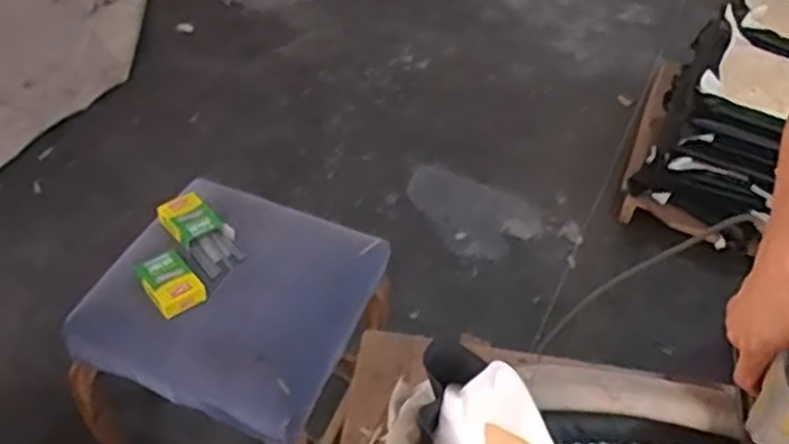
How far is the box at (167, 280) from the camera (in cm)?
127.3
